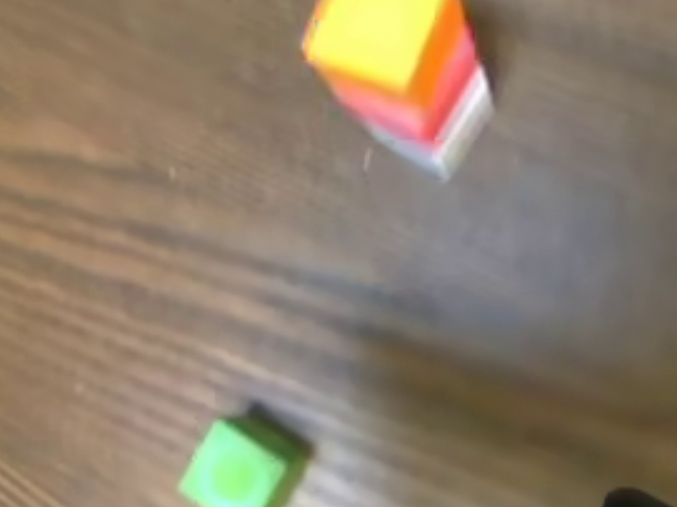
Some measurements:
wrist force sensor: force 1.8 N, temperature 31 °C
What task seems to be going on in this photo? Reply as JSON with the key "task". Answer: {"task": "stacking coloured blocks"}
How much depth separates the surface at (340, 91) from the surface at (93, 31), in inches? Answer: 4 inches
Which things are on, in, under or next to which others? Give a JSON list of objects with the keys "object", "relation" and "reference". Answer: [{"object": "yellow-orange block", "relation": "on", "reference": "red block"}, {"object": "red block", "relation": "on", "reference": "white block"}, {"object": "white block", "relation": "on", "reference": "wooden surface"}, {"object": "green block", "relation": "on", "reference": "wooden surface"}]
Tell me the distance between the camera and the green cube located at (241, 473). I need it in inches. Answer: 9 inches
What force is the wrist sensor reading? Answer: The wrist sensor reads a force of 1.8 N.
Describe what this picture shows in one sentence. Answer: A blurry view of a brown wooden surface with a stack of yellow-orange, red and white blocks near the top, a separate green block near the bottom, and a small part of something black in the bottom right corner.
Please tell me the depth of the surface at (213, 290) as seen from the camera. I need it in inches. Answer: 11 inches
